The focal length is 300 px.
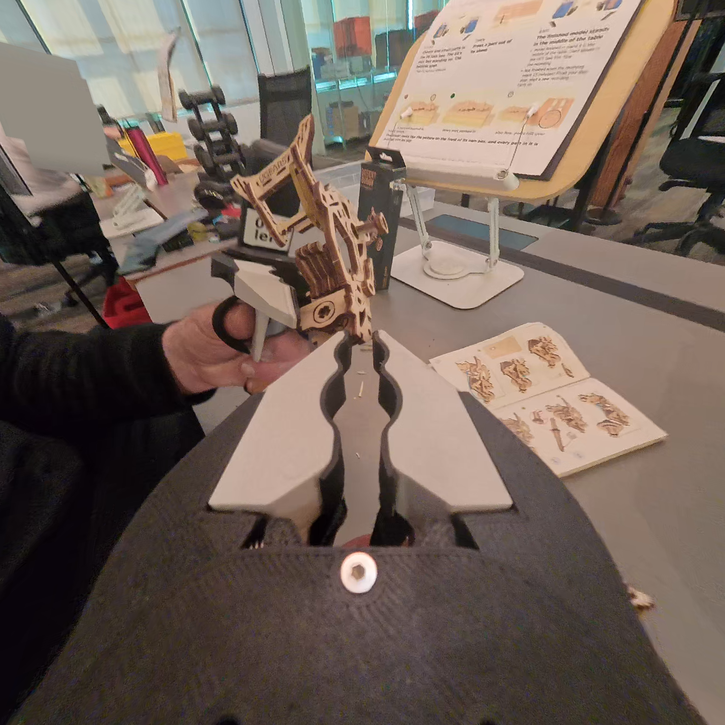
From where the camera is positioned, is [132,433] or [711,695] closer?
[711,695]

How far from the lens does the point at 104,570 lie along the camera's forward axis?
0.175 feet

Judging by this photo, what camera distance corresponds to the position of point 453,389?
0.10 meters

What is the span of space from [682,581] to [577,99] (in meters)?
0.47

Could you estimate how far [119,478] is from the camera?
31.2cm

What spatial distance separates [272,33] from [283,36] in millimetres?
196

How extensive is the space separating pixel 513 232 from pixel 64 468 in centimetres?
79.4

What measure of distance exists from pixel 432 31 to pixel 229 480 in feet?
2.26

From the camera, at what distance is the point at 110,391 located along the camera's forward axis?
289 mm

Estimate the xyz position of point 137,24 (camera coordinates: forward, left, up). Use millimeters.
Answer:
(3409, 2524, 3790)

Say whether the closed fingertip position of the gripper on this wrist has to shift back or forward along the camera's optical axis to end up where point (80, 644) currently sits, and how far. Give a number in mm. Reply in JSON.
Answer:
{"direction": "back", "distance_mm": 108}

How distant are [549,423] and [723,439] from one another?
0.15 m

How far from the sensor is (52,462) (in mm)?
256

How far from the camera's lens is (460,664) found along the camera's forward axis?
4.1 cm

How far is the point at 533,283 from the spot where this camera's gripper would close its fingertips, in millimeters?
466

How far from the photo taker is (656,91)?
1769 mm

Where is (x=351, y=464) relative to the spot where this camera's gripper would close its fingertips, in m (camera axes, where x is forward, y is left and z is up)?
(0.156, 0.012, -0.118)

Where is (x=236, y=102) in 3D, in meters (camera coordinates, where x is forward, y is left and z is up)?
(4.261, 1.759, 3.647)

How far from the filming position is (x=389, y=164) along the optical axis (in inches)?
17.61

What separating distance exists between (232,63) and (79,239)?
395.7 cm

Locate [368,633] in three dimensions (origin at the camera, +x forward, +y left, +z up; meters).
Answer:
(0.043, -0.001, -0.038)

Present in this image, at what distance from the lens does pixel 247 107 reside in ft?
14.20

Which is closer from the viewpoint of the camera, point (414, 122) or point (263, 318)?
point (263, 318)

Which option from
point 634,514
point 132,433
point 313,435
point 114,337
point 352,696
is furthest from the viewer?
point 132,433

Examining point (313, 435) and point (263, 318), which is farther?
point (263, 318)

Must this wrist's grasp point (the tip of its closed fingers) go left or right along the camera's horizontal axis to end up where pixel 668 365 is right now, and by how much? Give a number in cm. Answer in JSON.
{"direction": "right", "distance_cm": 35.6}

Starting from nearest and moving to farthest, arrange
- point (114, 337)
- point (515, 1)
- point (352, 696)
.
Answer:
point (352, 696) < point (114, 337) < point (515, 1)
